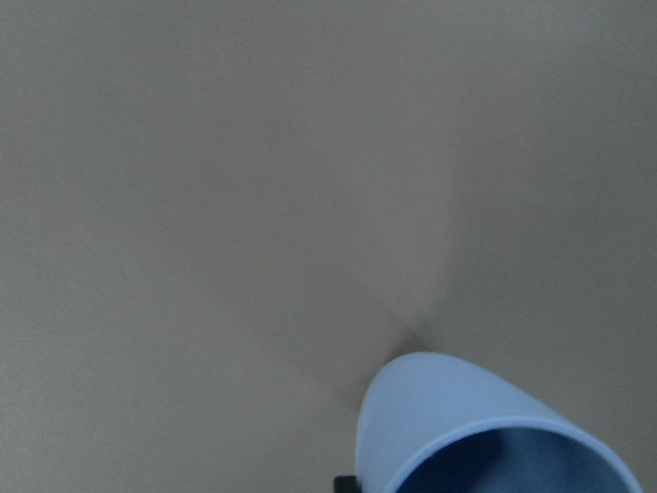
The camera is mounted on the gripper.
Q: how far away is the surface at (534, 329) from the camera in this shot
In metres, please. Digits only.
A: 0.264
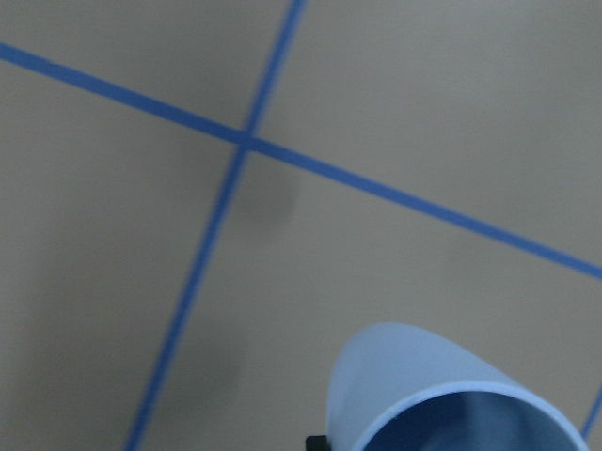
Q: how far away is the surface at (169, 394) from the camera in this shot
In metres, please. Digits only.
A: 0.343
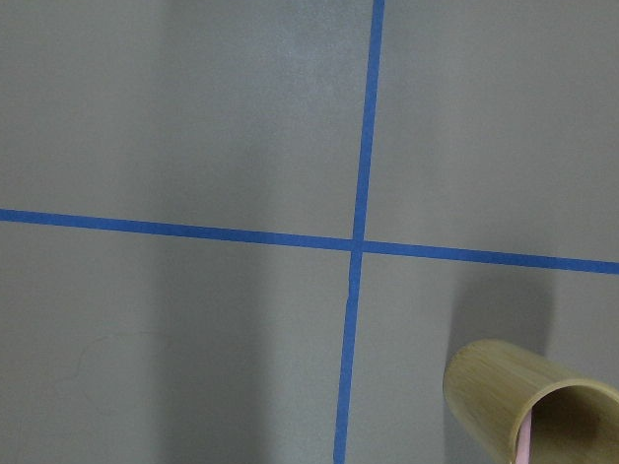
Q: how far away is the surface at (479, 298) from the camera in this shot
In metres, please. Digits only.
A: 0.387
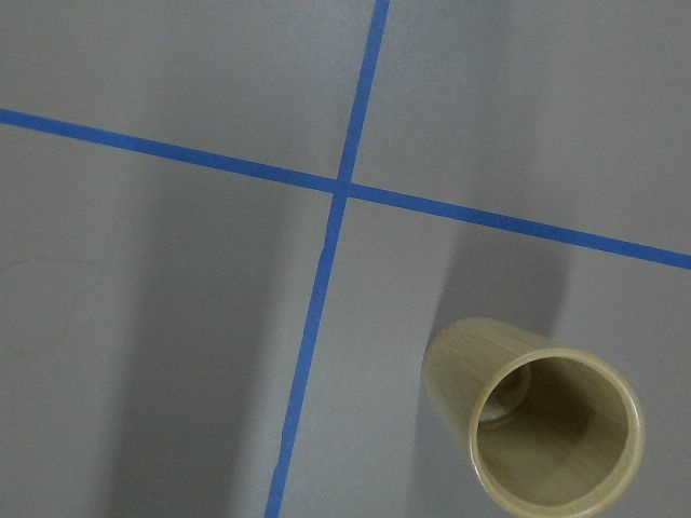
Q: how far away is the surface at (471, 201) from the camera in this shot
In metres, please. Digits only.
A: 0.354
